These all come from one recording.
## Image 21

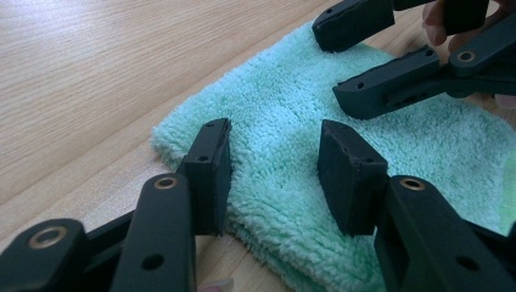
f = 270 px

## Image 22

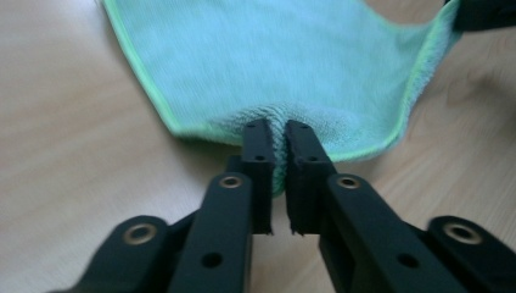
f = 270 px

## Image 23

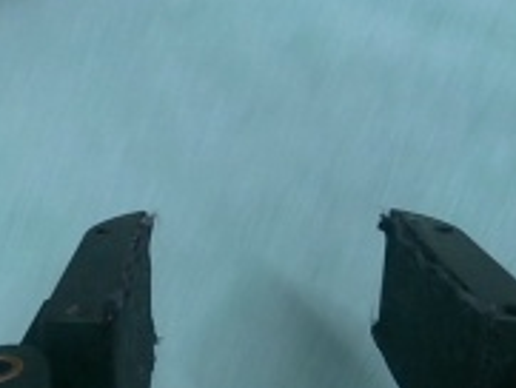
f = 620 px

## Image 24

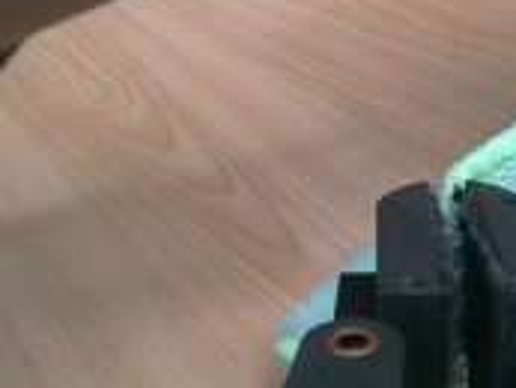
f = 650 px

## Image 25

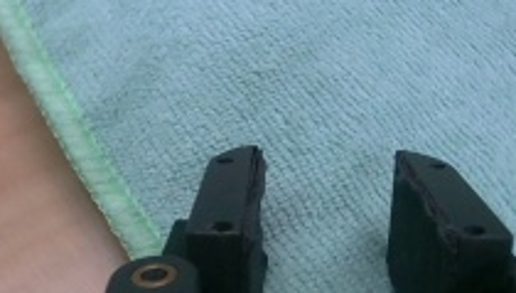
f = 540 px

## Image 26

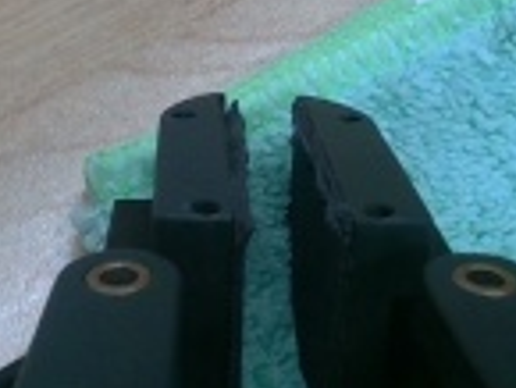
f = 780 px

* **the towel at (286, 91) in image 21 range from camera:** 5 inches
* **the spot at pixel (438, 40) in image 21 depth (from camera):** 6 inches
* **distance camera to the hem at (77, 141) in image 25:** 4 inches
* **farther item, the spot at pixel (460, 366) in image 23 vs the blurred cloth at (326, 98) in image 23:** The blurred cloth at (326, 98) in image 23
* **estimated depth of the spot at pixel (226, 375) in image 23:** 5 inches
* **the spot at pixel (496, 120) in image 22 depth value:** 9 inches
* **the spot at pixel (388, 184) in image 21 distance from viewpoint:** 3 inches
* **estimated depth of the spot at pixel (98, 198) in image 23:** 6 inches
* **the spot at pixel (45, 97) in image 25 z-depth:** 5 inches
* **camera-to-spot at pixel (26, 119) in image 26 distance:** 5 inches
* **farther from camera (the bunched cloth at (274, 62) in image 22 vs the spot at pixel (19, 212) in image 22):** The bunched cloth at (274, 62) in image 22
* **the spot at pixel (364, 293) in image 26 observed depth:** 3 inches
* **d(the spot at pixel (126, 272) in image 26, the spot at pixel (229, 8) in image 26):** 3 inches
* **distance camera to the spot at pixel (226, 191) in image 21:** 3 inches
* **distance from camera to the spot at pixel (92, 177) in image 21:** 4 inches
